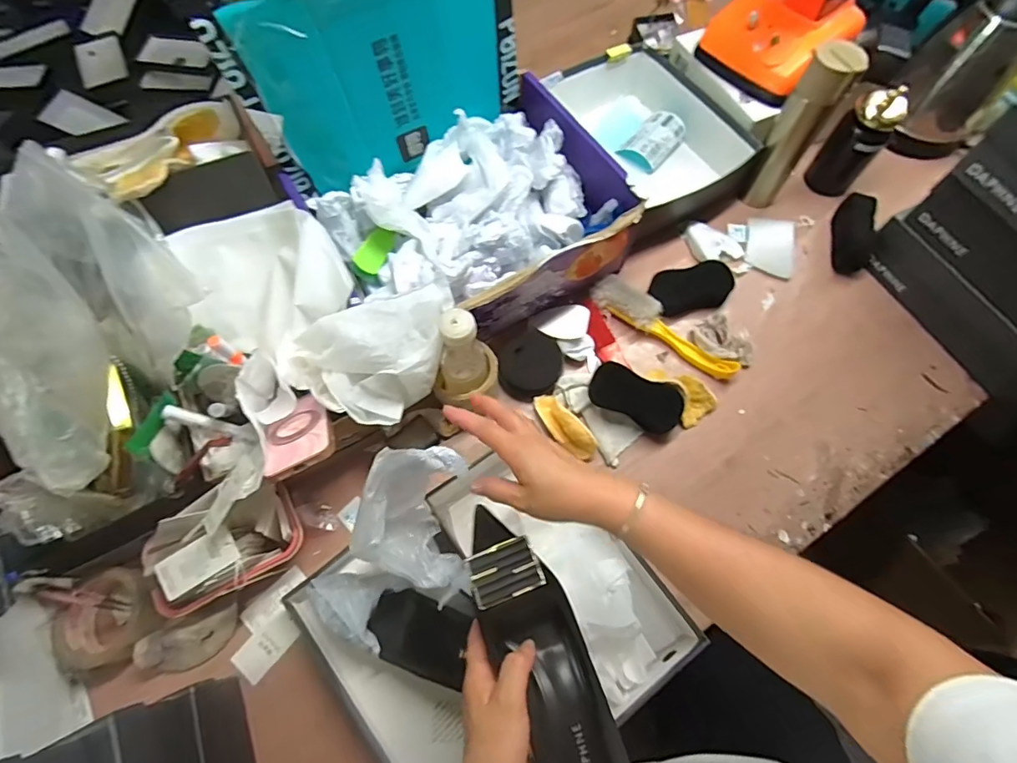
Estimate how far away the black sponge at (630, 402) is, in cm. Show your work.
Opposite edges: (589, 382), (682, 416)
Actual size ≈ 13.4 cm
Size in the image = sqrt((682 - 589)^2 + (416 - 382)^2) = 99 px
Focal length ≈ 490 px
Distance from the camera = focal length * actual size / size in the image = 490 * 13.4 / 99 = 66.3 cm
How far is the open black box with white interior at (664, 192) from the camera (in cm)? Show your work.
Opposite edges: (602, 56), (691, 220)
Actual size ≈ 31.6 cm
Size in the image = sqrt((691 - 602)^2 + (220 - 56)^2) = 187 px
Distance from the camera = focal length * actual size / size in the image = 490 * 31.6 / 187 = 82.8 cm
